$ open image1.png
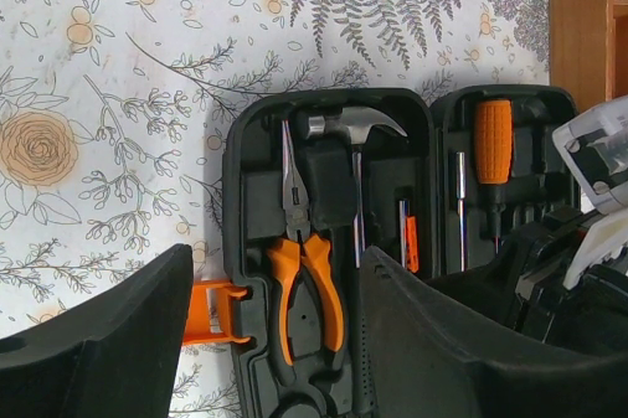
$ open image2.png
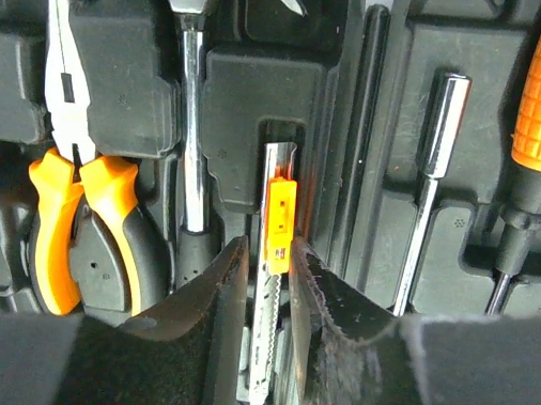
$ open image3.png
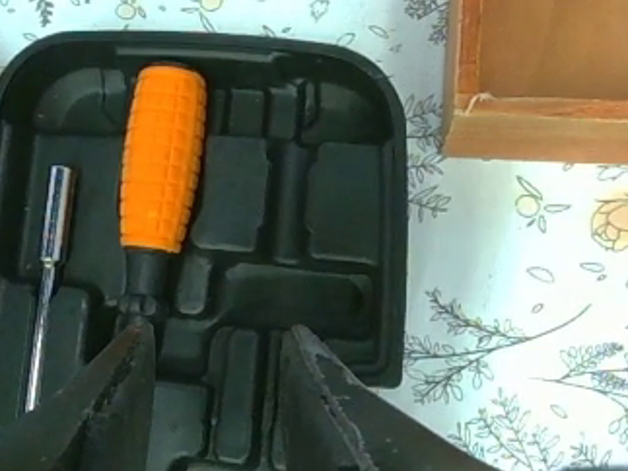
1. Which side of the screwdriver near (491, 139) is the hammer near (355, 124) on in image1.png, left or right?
left
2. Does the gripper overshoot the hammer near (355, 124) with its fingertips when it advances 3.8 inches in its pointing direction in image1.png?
nope
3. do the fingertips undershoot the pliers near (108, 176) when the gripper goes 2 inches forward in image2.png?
nope
